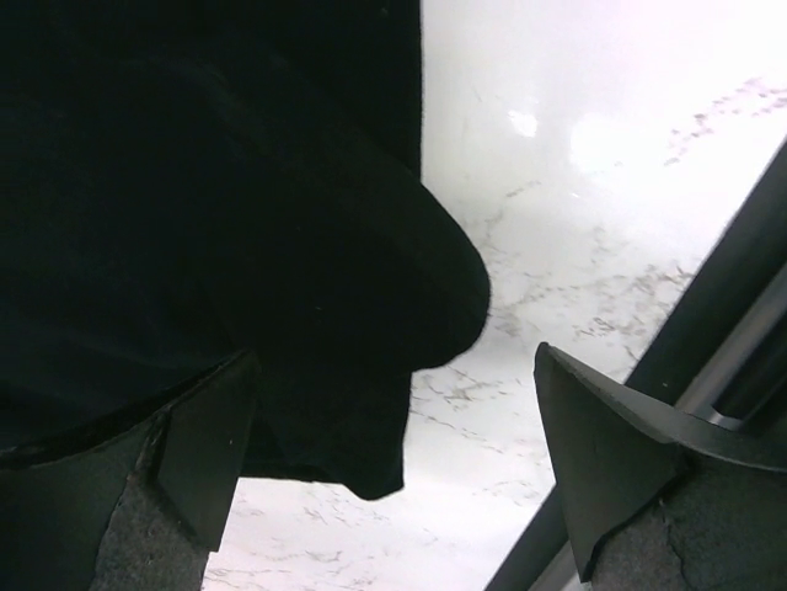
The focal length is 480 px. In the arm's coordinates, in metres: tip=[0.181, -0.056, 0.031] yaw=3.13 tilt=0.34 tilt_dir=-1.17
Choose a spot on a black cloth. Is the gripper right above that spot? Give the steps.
Black cloth: pixel (217, 197)
Going straight down, the gripper lands at: (402, 324)
Error right in the image: about -0.057 m
Error up in the image: about 0.044 m
Image right, in the arm's axes = (cos(yaw), sin(yaw)) = (cos(3.13), sin(3.13)) = (-1.000, 0.012)
Image up, in the arm's axes = (-sin(yaw), cos(yaw)) = (-0.012, -1.000)
Move = error right * image right + error up * image up = -0.057 * (-1.000, 0.012) + 0.044 * (-0.012, -1.000) = (0.056, -0.045) m
Goal = tip + move = (0.181, -0.056) + (0.056, -0.045) = (0.237, -0.101) m
Length of the move = sqrt(0.056^2 + (-0.045)^2) = 0.072 m
Lined up (within 0.02 m)? 0.072 >= 0.02, so no
